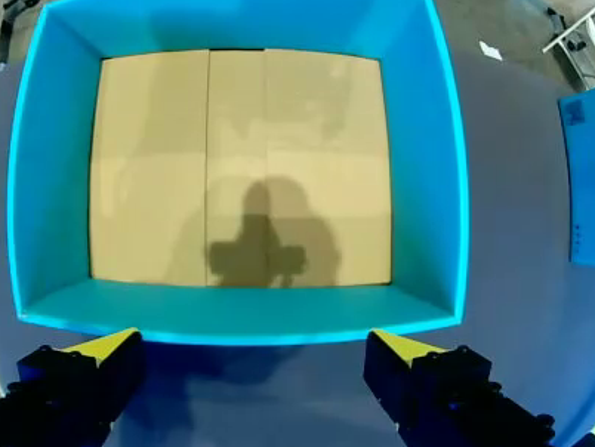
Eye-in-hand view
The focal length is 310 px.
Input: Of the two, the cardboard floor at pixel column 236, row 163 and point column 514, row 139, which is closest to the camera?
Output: the cardboard floor at pixel column 236, row 163
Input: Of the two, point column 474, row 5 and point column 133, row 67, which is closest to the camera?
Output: point column 133, row 67
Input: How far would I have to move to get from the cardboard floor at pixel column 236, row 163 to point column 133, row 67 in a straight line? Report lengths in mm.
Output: 182 mm
